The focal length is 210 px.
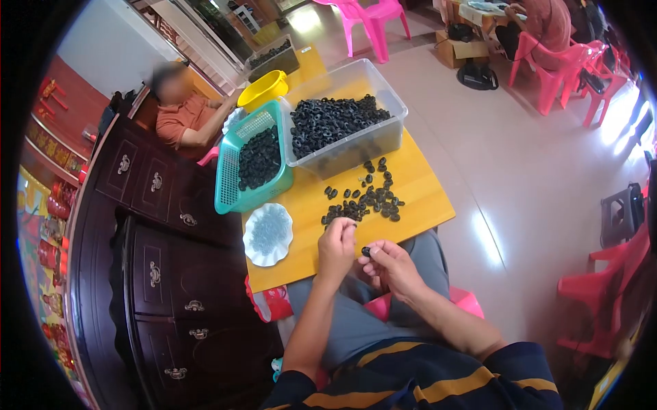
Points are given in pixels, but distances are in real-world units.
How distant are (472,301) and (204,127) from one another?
120.9 centimetres

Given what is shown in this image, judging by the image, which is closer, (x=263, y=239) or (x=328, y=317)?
(x=328, y=317)

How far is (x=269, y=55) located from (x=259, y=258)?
40.88 inches

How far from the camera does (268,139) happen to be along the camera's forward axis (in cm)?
71.6

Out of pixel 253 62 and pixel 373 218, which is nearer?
pixel 373 218

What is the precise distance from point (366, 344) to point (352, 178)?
43.3 cm

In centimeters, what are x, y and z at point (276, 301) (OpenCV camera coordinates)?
(-31.0, 44.9, 88.6)

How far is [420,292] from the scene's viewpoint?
0.324 meters

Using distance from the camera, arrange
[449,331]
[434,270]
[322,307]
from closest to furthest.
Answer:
[449,331] < [322,307] < [434,270]

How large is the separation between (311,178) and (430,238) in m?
0.370

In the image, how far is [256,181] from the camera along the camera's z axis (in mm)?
671

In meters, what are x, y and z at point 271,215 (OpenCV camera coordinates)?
(-0.209, 0.028, 0.593)

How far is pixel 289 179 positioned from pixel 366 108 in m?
0.326

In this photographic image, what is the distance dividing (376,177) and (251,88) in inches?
27.77

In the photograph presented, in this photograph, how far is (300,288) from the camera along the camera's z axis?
1.871ft

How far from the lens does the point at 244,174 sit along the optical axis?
0.706m

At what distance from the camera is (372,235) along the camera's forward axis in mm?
483

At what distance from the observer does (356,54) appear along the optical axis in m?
1.513

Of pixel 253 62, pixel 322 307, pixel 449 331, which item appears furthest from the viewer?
pixel 253 62

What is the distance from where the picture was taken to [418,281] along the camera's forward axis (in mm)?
333

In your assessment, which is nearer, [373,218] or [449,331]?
[449,331]

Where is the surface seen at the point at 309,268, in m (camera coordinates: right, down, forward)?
(-0.090, 0.166, 0.539)

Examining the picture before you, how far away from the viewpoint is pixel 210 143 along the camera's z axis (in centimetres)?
91.4
